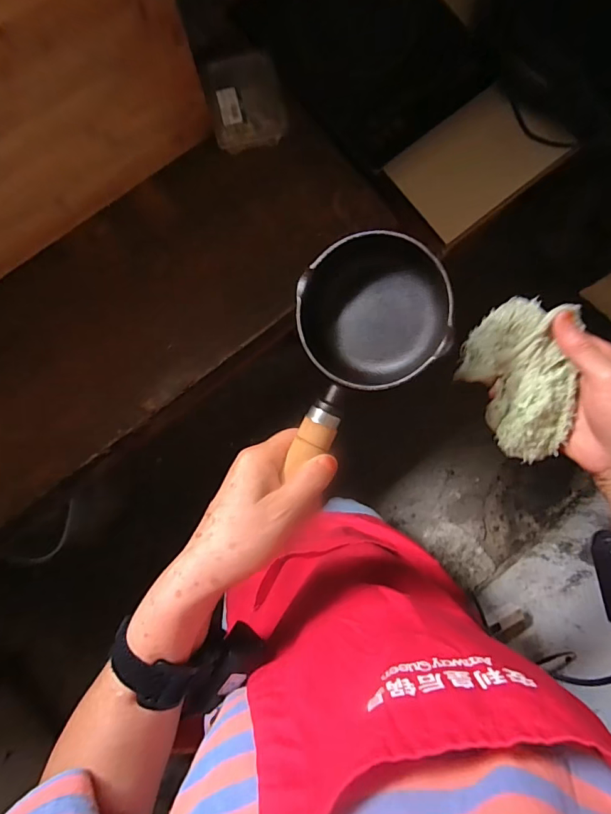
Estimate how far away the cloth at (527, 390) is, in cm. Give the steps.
Edges: (521, 296), (522, 462)
Physical size ≈ 13.6 cm
Size in pixels = √((522 − 521)² + (462 − 296)²) = 166 px
Focal length ≈ 430 px
Distance from the camera = focal length × physical size ÷ size in pixels = 430 × 13.6 ÷ 166 = 35.2 cm
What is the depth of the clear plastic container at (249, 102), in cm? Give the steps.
Edges: (234, 54), (256, 148)
Physical size ≈ 14.6 cm
Size in pixels = √((256 − 234)² + (148 − 54)²) = 97 px
Distance from the camera = focal length × physical size ÷ size in pixels = 430 × 14.6 ÷ 97 = 64.7 cm
